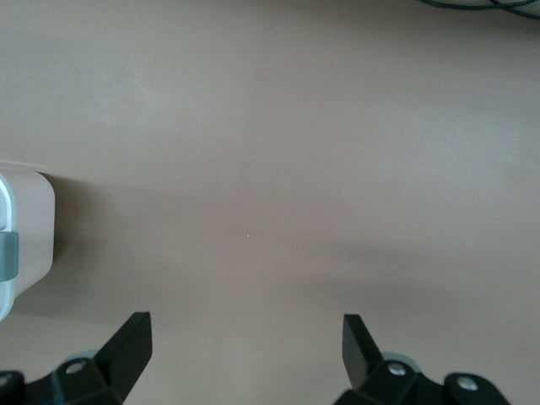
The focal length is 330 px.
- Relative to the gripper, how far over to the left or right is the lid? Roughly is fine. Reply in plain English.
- My estimate is 13 inches left.
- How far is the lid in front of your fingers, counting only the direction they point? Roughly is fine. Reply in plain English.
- Still 10 inches.
